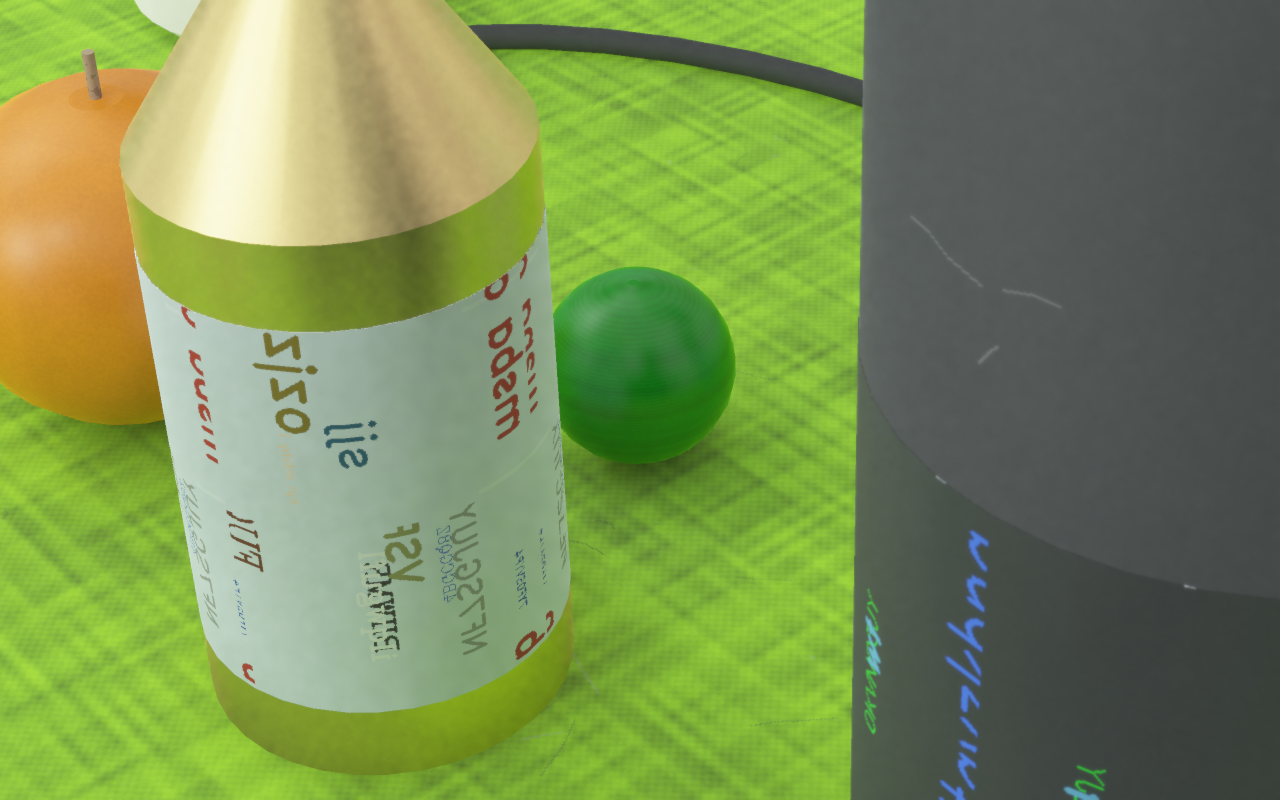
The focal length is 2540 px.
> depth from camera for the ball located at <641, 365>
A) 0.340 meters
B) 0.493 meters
B) 0.493 meters
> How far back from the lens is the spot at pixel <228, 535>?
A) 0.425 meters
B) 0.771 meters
A) 0.425 meters
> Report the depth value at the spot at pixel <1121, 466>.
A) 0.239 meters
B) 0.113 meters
A) 0.239 meters
